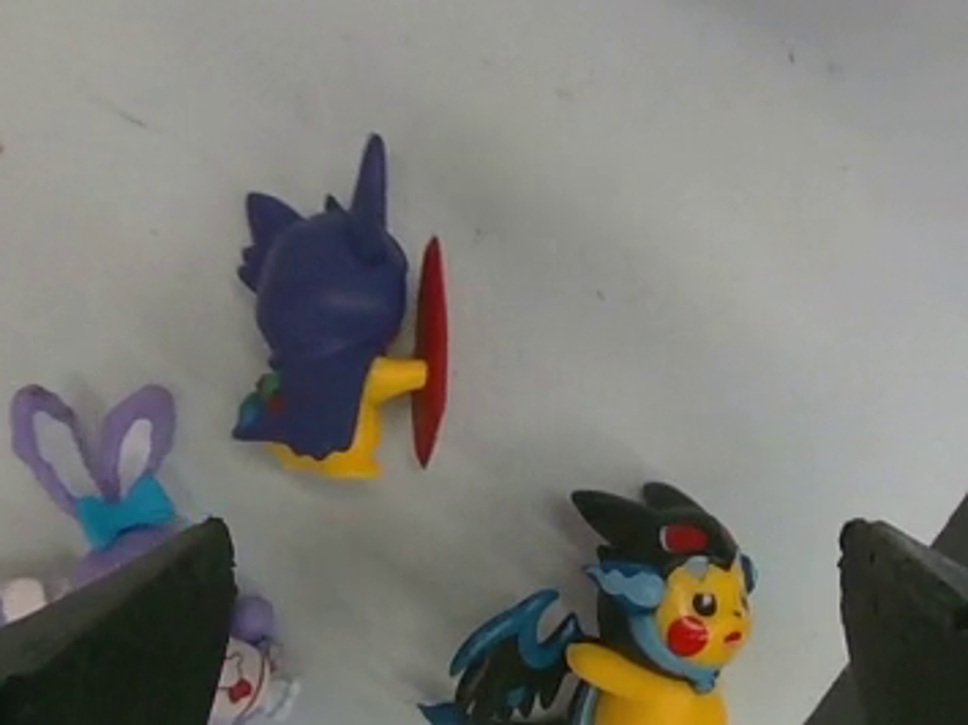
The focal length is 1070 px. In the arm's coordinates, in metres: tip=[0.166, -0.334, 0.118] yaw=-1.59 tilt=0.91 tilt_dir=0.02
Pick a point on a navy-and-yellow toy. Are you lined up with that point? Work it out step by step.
Navy-and-yellow toy: pixel (672, 571)
Where the gripper would land if it went straight down: (560, 509)
Error right in the picture ≈ 0.024 m
Error up in the picture ≈ -0.011 m
Picture right, in the arm's axes = (cos(yaw), sin(yaw)) = (cos(-1.59), sin(-1.59)) = (-0.019, -1.000)
Picture up, in the arm's axes = (-sin(yaw), cos(yaw)) = (1.000, -0.019)
Move = error right · picture right + error up · picture up = 0.024 · (-0.019, -1.000) + (-0.011) · (1.000, -0.019) = (-0.011, -0.024) m
Goal = tip + move = (0.166, -0.334) + (-0.011, -0.024) = (0.155, -0.358) m
Length of the move = √((-0.011)² + (-0.024)²) = 0.026 m
Lined up (within 0.02 m)? 0.026 ≥ 0.02, so no
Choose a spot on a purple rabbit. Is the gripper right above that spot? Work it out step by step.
Purple rabbit: pixel (126, 511)
Where the gripper would land if it went straight down: (560, 509)
Error right in the picture ≈ -0.099 m
Error up in the picture ≈ 0.001 m
Picture right, in the arm's axes = (cos(yaw), sin(yaw)) = (cos(-1.59), sin(-1.59)) = (-0.019, -1.000)
Picture up, in the arm's axes = (-sin(yaw), cos(yaw)) = (1.000, -0.019)
Move = error right · picture right + error up · picture up = -0.099 · (-0.019, -1.000) + 0.001 · (1.000, -0.019) = (0.003, 0.099) m
Goal = tip + move = (0.166, -0.334) + (0.003, 0.099) = (0.169, -0.235) m
Length of the move = √(0.003² + 0.099²) = 0.099 m
Lined up (within 0.02 m)? 0.099 ≥ 0.02, so no
